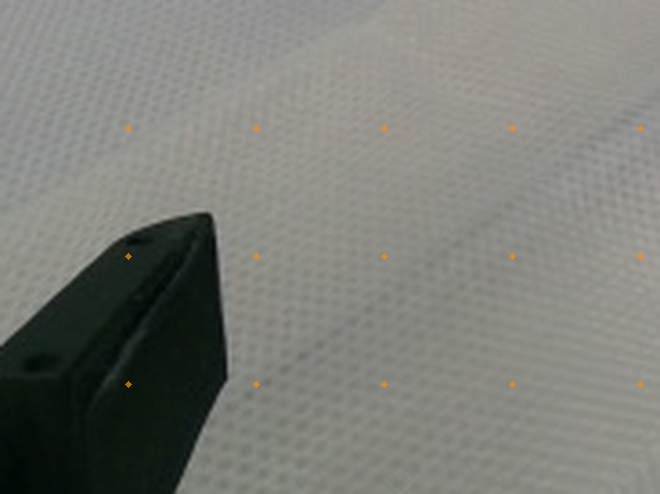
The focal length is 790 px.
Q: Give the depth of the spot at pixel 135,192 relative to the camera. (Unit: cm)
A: 23.0 centimeters
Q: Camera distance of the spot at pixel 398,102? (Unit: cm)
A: 24.5 centimeters
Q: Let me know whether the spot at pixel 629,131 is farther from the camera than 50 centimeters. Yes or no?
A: No
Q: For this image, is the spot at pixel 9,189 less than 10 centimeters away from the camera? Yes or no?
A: No
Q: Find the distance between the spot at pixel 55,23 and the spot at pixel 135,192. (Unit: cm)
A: 6.8 centimeters
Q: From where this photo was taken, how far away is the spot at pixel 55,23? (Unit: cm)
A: 25.5 centimeters
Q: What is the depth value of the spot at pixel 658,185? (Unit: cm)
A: 23.4 centimeters
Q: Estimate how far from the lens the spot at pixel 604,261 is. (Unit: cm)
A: 22.3 centimeters
